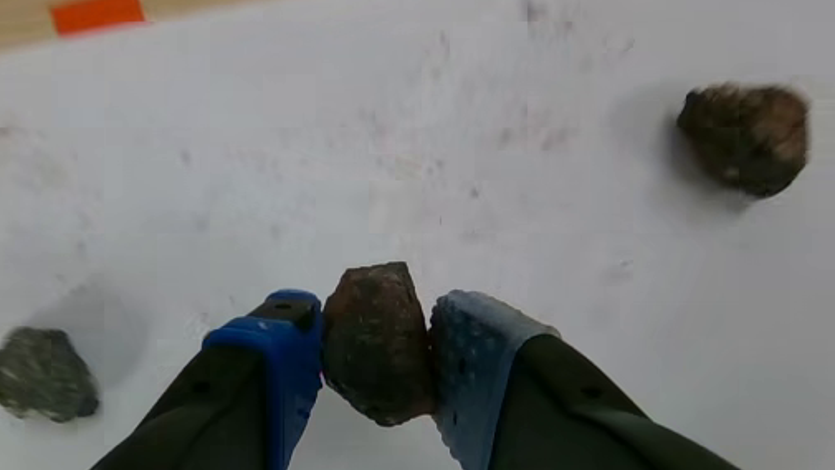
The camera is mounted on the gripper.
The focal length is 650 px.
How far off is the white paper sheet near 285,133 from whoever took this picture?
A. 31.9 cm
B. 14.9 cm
B.
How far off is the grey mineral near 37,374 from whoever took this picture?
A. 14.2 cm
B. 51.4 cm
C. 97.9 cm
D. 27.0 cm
A.
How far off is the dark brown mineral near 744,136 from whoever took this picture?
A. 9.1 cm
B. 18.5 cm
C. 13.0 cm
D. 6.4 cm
C.
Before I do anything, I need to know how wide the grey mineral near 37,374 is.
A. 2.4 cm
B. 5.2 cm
A.
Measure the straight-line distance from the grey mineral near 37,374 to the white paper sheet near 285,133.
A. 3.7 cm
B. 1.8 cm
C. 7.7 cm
C.
